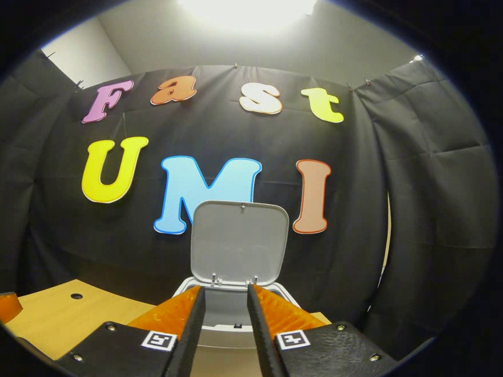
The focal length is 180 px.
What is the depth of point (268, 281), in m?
0.374
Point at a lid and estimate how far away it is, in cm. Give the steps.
Pixel: (238, 228)
Edge pixels: (192, 240), (285, 246)
Size in the image = √((285 − 192)² + (246 − 240)²) = 93 px
Actual size ≈ 19.4 cm
Distance from the camera = focal length × actual size / size in the image = 180 × 19.4 / 93 = 37.5 cm
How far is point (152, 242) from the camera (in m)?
0.588
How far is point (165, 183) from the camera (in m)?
0.588
